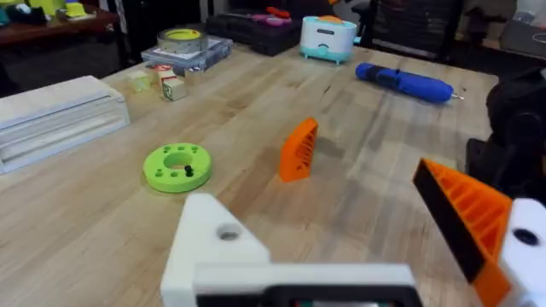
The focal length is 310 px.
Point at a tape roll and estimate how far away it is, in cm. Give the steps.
Pixel: (179, 41)
Edge pixels: (158, 40), (206, 40)
Span in pixels = 206 − 158 = 48 px
Actual span ≈ 10.6 cm
Distance from the camera = focal length × actual span / span in pixels = 310 × 10.6 / 48 = 68.5 cm
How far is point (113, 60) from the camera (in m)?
2.892
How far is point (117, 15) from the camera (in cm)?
139.3
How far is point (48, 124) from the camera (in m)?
0.448
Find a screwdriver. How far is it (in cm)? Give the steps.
Pixel: (429, 89)
Edge pixels: (357, 66), (458, 98)
Span in pixels = √((458 − 357)² + (98 − 66)²) = 106 px
Actual span ≈ 22.9 cm
Distance from the camera = focal length × actual span / span in pixels = 310 × 22.9 / 106 = 67.0 cm
